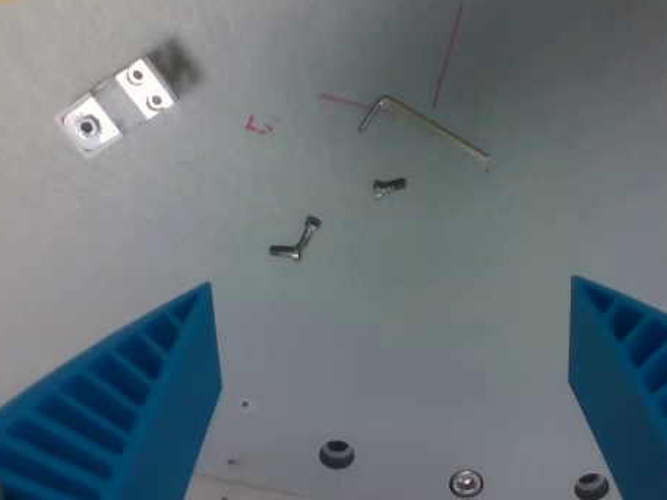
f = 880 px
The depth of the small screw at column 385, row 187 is 0.32m.
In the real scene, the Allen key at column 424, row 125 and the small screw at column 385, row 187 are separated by 0.03m, point to point.
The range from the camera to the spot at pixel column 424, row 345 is 0.35m.
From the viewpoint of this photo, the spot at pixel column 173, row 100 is 0.30m away.
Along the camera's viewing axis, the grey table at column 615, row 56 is 0.30m out.
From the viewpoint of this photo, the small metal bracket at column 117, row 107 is 0.30m away.
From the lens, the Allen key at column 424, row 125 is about 0.31m away.
